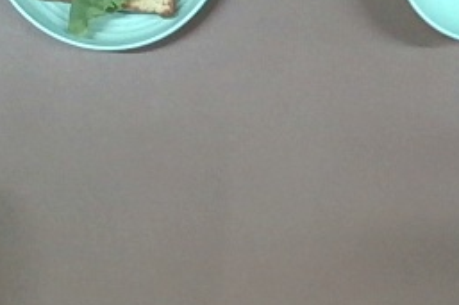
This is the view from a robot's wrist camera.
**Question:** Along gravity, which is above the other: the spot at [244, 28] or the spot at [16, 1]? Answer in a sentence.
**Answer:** The one that's higher is the spot at [16, 1].

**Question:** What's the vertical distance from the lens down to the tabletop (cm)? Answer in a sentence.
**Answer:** The camera is 59 cm above the tabletop.

